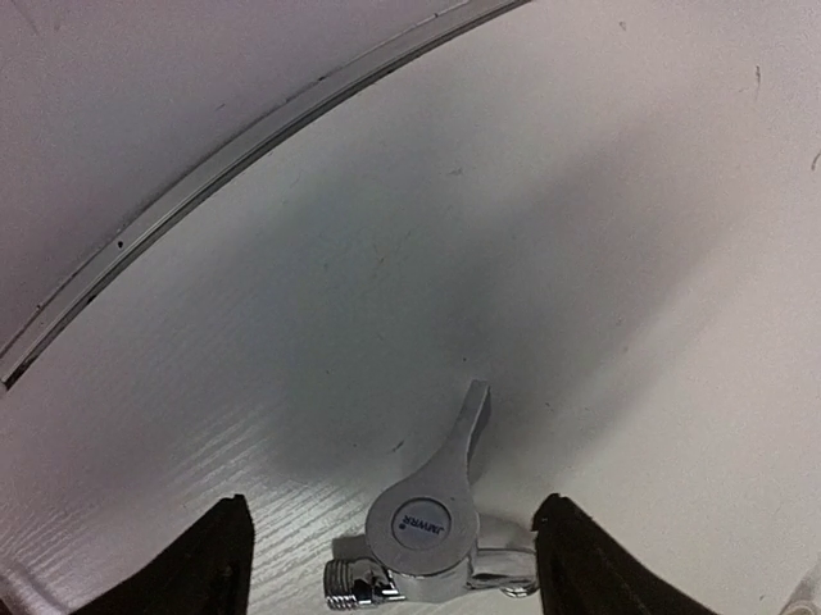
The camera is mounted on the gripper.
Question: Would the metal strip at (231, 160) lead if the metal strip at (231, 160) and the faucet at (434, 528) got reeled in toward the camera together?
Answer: no

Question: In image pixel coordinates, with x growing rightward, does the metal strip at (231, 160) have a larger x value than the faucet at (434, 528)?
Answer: no

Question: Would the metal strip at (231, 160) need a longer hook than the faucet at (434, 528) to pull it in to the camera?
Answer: yes

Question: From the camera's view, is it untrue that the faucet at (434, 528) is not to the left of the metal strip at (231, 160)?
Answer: no

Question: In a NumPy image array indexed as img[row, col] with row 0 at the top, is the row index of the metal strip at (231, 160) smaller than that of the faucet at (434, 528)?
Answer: yes

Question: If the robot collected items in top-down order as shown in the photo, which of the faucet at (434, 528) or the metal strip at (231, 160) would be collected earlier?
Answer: the metal strip

